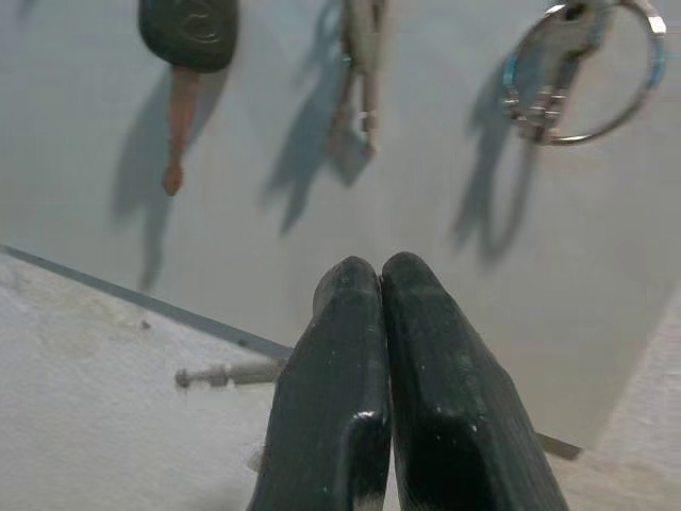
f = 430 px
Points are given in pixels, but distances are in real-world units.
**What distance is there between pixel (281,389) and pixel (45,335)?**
About 23.3 centimeters, straight-line.

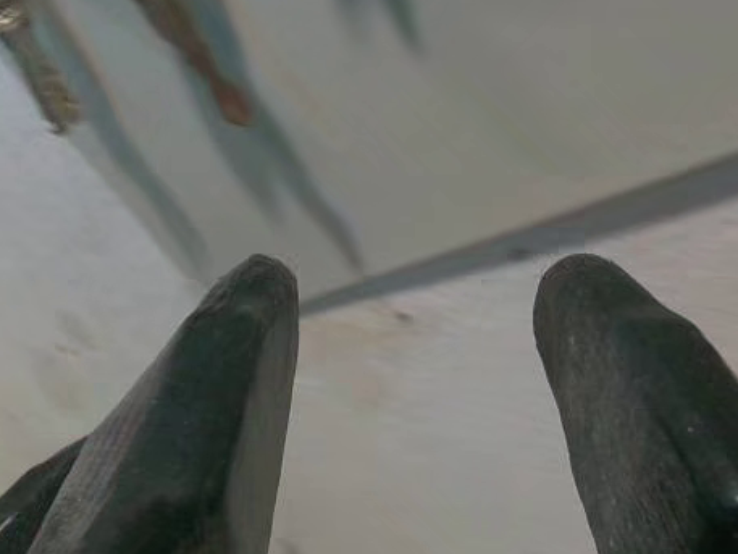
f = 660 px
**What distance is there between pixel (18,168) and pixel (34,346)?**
About 19.8 centimeters, straight-line.

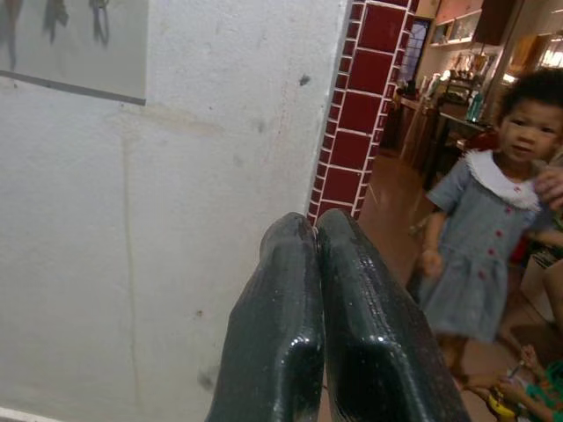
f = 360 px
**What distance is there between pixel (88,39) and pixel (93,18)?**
About 3.0 centimeters, straight-line.

